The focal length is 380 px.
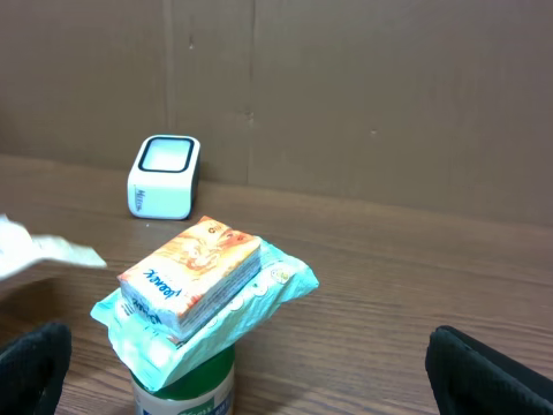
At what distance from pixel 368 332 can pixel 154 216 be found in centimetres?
32.3

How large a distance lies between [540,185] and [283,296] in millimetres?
514

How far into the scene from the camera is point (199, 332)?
0.653 ft

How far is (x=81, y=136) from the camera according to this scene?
27.19 inches

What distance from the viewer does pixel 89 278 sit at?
39.5cm

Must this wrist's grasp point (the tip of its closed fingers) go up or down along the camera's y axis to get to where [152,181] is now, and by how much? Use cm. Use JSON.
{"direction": "up", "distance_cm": 7.0}

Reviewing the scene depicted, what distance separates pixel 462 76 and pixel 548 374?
379mm

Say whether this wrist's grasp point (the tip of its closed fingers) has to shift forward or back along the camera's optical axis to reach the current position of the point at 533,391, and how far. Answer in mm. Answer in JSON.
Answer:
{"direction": "back", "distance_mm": 30}

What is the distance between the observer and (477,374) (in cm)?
7.7

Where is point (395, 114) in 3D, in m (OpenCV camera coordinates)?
(0.176, -0.138, 0.568)

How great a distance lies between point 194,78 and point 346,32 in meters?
0.25

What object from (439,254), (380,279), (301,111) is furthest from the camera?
(301,111)

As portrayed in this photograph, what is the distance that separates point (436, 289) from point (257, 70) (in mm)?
398

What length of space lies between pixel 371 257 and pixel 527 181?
28.5cm

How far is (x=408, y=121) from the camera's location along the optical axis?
1.866ft

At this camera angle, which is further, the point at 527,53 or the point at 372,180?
the point at 372,180

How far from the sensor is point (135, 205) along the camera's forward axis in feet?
1.69

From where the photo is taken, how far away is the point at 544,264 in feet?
1.61

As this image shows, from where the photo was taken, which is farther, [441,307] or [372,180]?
[372,180]

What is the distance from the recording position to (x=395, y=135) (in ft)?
1.91

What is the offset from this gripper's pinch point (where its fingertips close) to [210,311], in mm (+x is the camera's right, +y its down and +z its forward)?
(-30, 23, 109)

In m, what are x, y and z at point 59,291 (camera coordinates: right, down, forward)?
(-0.226, 0.087, 0.372)

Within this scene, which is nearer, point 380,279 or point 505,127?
point 380,279

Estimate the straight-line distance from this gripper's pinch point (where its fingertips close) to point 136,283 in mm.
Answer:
129

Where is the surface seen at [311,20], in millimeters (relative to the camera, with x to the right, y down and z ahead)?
(49, -267, 535)

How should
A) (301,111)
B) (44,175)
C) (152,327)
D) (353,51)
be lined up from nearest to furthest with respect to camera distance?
(152,327) < (353,51) < (301,111) < (44,175)

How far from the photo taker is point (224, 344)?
0.694 ft
